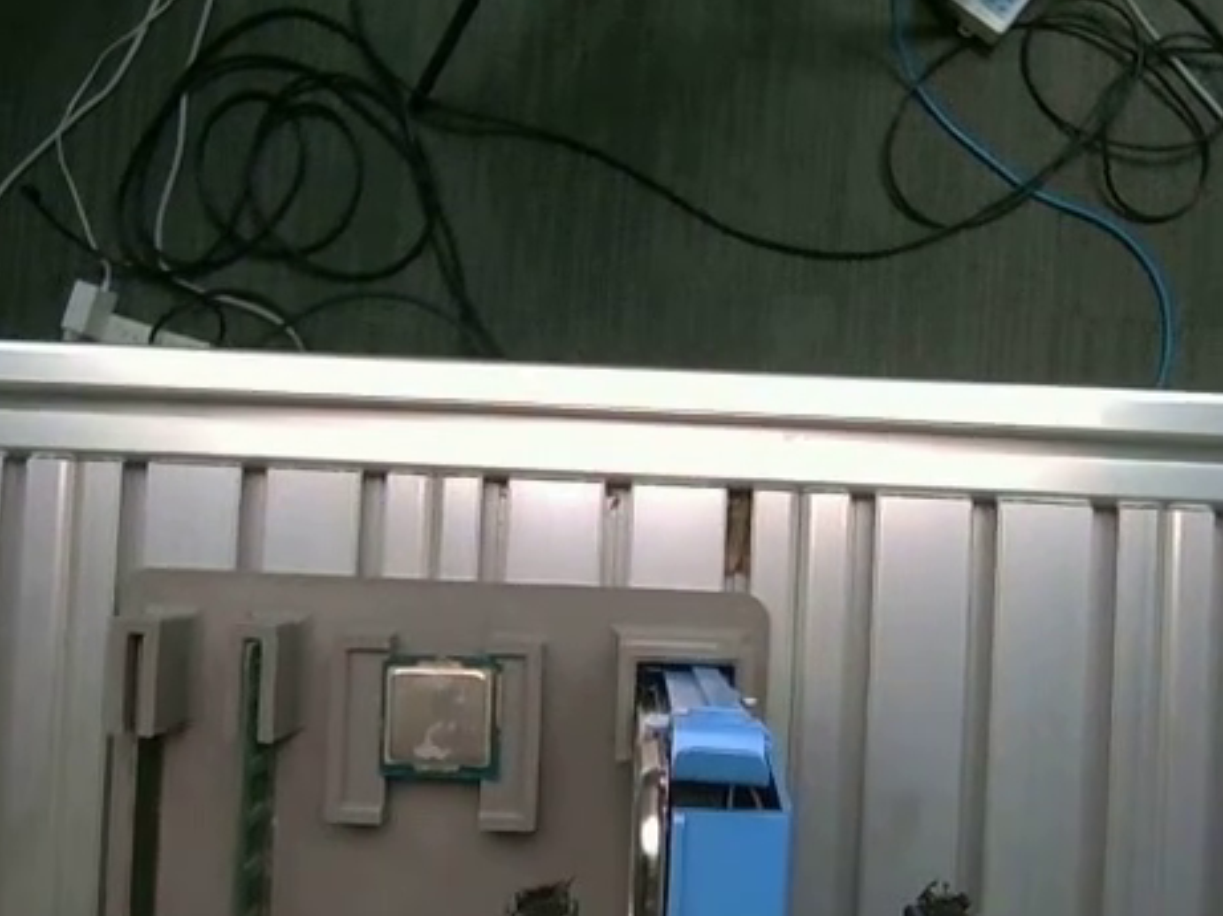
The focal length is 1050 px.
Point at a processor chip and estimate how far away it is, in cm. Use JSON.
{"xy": [441, 728], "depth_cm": 32.0}
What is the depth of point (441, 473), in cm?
34.7
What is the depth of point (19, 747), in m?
0.340
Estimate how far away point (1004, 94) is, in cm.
118.3
